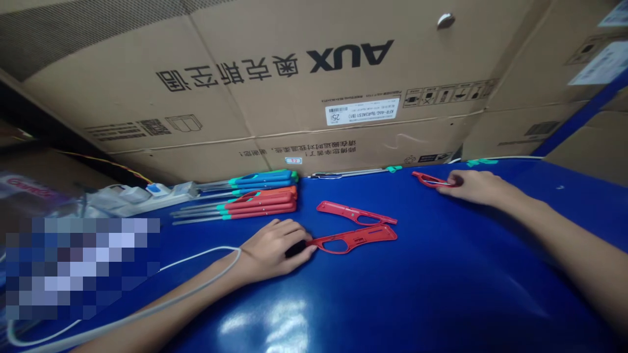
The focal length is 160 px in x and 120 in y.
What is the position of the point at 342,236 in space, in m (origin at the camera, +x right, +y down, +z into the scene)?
(0.041, 0.138, 0.274)

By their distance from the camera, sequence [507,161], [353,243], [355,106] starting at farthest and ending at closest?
[507,161], [355,106], [353,243]

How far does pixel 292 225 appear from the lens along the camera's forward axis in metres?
0.253

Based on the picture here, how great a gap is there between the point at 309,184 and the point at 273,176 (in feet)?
0.339

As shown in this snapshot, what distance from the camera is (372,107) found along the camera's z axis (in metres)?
0.314

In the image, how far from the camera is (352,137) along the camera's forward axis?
1.210 ft

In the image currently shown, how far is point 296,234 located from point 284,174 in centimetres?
18.4

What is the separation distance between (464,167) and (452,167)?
27mm

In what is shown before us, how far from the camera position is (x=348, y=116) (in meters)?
0.325

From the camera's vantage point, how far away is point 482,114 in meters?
0.357

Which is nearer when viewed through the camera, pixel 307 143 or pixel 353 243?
pixel 353 243

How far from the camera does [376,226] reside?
28.4cm

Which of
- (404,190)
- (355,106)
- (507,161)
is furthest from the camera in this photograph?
(507,161)

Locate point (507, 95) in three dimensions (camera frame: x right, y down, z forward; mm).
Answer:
(628, -356, 529)

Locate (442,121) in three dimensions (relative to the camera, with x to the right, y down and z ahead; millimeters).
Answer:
(270, -158, 345)

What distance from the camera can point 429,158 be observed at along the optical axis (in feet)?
1.430

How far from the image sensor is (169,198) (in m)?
0.399

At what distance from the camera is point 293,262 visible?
225 millimetres

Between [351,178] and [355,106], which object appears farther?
[351,178]

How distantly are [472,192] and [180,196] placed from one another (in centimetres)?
63.3

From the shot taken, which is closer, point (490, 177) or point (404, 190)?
point (490, 177)

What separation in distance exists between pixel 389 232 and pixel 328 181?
0.215 metres

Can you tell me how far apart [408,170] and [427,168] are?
2.08 inches
